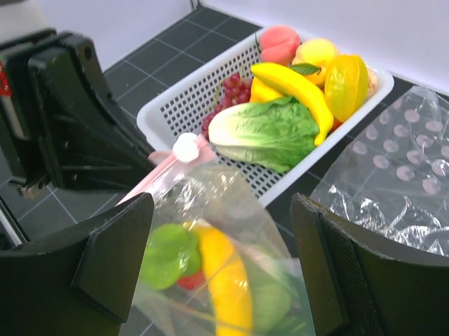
The along-axis distance from the fingertips to the banana @ column 279, row 77 works out to 11.6 inches.
The left/right displacement of the banana @ column 279, row 77 relative to the tool tip is 3.3 inches right.
